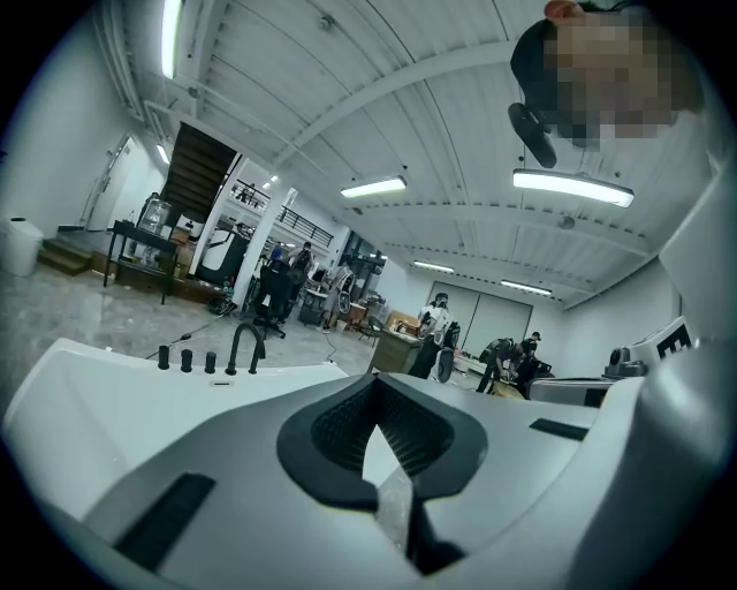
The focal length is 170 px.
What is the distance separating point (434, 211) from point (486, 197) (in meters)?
0.84

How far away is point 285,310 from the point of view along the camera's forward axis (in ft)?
7.90

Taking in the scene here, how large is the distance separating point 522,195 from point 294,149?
3035 millimetres

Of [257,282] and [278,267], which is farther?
[257,282]

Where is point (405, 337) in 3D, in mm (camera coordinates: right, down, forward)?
(478, 625, 2320)

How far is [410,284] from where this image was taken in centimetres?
515.6

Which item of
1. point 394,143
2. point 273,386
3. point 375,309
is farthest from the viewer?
point 375,309

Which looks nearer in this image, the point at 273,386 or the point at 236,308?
the point at 273,386

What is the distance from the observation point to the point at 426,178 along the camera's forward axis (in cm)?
204.7

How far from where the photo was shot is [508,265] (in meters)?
3.25

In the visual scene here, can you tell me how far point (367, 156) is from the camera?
2.02m

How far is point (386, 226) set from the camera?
4043mm

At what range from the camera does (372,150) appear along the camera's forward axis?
188.5cm

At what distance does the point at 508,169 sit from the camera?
1340mm

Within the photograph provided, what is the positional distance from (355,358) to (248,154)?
4026mm

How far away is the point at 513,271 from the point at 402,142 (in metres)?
3.44

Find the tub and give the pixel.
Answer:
[93,391]

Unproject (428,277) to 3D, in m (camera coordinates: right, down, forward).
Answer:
(1.669, -0.408, 4.887)
